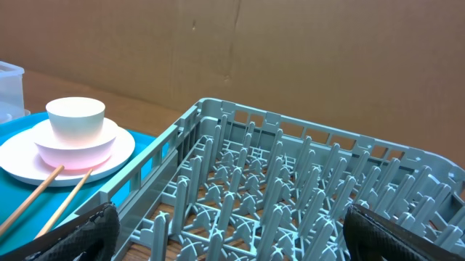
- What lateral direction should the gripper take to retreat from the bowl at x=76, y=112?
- Right
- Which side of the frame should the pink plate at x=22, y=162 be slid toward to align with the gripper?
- Right
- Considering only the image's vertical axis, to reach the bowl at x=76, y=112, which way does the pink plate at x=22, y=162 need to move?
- Up
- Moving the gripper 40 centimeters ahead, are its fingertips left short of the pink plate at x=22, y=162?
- No
